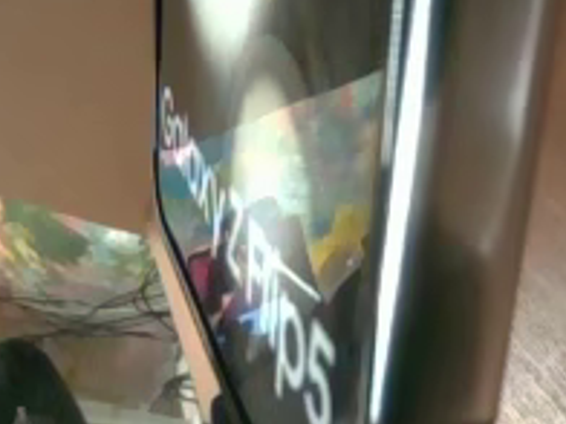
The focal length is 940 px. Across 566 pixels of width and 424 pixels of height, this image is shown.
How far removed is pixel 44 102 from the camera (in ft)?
2.895

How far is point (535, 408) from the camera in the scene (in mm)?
414

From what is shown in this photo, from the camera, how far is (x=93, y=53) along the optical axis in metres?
0.875

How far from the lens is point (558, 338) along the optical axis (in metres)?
0.411

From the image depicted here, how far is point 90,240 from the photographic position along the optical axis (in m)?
2.734

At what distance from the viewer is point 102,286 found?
2.780 meters

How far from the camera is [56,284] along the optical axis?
273.3 centimetres

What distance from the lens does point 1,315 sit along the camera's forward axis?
2509 mm

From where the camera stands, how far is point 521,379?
42.6cm
